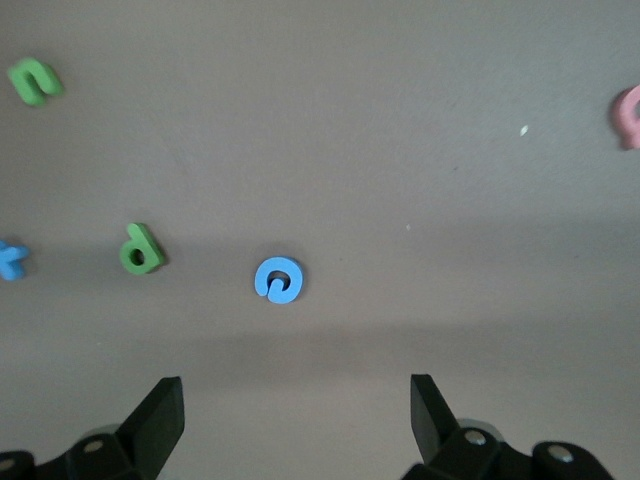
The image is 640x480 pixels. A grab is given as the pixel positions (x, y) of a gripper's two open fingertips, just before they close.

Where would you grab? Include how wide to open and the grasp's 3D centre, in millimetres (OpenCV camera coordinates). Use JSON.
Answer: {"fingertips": [[247, 256], [313, 300]], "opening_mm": 53, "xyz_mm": [-28, 25, 260]}

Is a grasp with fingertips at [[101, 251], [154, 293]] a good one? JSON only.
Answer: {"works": false, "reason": "slips"}

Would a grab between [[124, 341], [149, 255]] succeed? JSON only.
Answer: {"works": false, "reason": "finger_hits_object"}

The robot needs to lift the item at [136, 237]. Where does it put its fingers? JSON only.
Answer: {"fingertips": [[114, 266], [168, 231]]}

